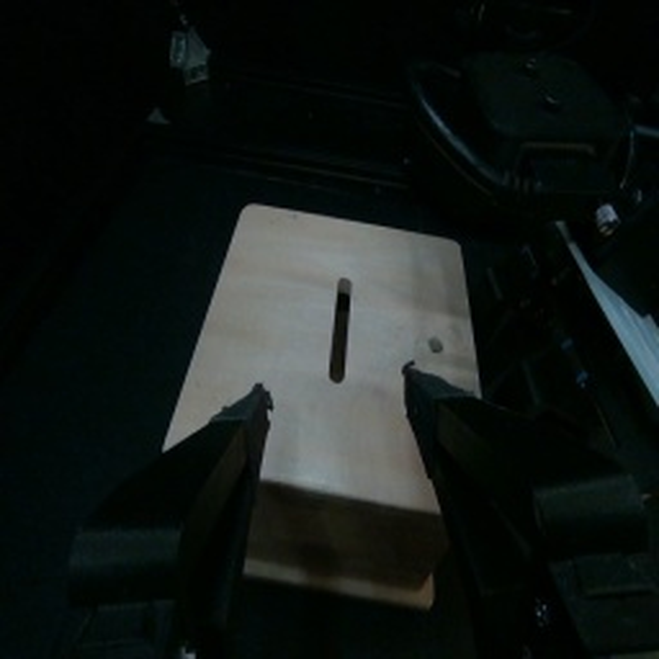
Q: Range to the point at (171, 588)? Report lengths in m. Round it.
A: 0.07
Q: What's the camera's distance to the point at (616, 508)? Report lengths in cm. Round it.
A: 7
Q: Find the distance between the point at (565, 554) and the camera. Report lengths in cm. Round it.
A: 7
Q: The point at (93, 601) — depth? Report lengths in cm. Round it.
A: 7
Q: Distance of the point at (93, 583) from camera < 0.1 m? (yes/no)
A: Yes
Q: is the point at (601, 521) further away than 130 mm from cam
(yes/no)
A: No
